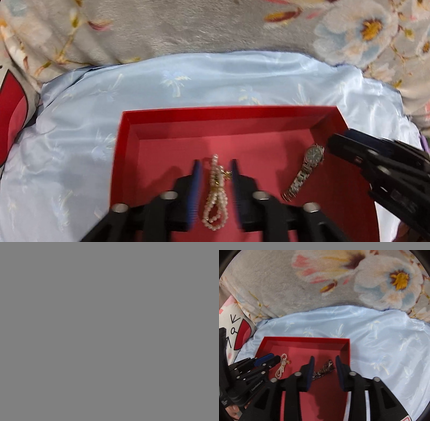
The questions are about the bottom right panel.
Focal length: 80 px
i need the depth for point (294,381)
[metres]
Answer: 0.066 metres
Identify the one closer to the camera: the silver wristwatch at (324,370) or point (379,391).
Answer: point (379,391)
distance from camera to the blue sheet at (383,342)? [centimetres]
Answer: 15.4 centimetres
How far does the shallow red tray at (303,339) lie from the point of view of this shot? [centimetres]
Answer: 17.6 centimetres
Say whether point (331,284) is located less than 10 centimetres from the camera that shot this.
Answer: nope
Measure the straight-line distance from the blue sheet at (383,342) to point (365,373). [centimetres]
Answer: 8.4 centimetres
